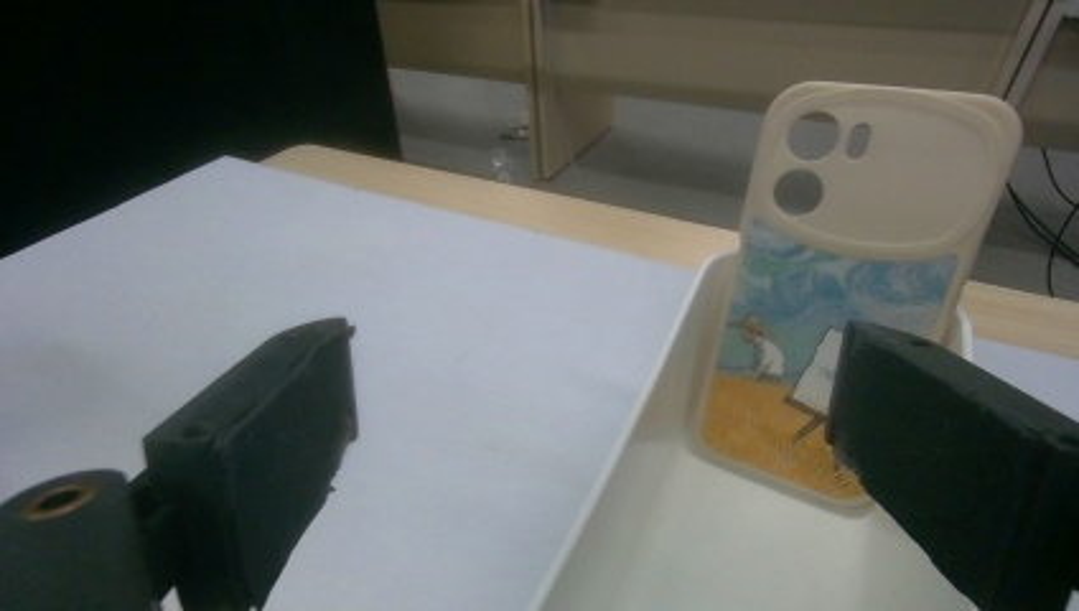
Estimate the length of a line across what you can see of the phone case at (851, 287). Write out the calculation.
Actual size: about 16.7 cm
Edge pixels: (799, 488), (903, 89)
Apparent size = sqrt((903 - 799)^2 + (488 - 89)^2) = 412 px
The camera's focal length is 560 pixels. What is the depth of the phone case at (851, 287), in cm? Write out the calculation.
Depth = focal length * actual size / apparent size = 560 * 16.7 / 412 = 22.7 cm
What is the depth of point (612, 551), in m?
0.21
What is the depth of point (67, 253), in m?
0.46
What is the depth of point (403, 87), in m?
2.81
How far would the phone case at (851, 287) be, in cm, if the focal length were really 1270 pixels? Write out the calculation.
Depth = focal length * actual size / apparent size = 1270 * 16.7 / 412 = 51.5 cm
